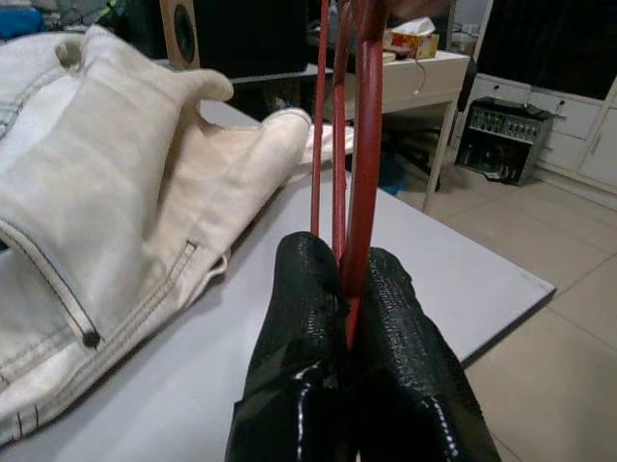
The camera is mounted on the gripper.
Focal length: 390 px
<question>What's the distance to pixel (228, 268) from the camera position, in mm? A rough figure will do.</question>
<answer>311mm.</answer>
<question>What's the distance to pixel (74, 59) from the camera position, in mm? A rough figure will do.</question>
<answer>349mm.</answer>
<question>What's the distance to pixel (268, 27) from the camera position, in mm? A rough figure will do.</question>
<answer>826mm.</answer>
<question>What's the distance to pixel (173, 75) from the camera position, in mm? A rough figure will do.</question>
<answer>334mm.</answer>
